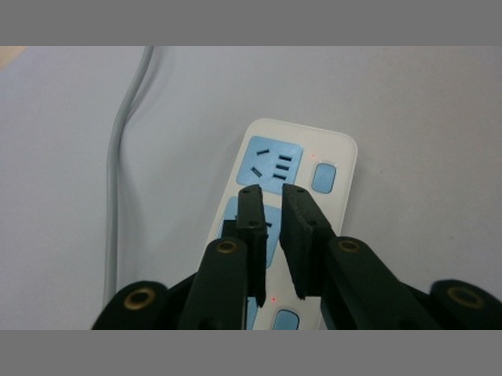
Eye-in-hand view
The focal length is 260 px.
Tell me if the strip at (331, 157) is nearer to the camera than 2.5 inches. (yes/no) No.
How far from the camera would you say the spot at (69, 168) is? Its depth is about 8.5 inches.
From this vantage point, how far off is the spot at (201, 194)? 7.6 inches from the camera.
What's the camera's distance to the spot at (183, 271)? Its depth is about 6.9 inches.
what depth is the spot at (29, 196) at I'd estimate 8.4 inches.
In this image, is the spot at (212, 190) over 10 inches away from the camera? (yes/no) No.
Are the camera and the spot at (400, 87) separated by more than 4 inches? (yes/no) Yes.
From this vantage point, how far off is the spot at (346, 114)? The depth is 7.8 inches.
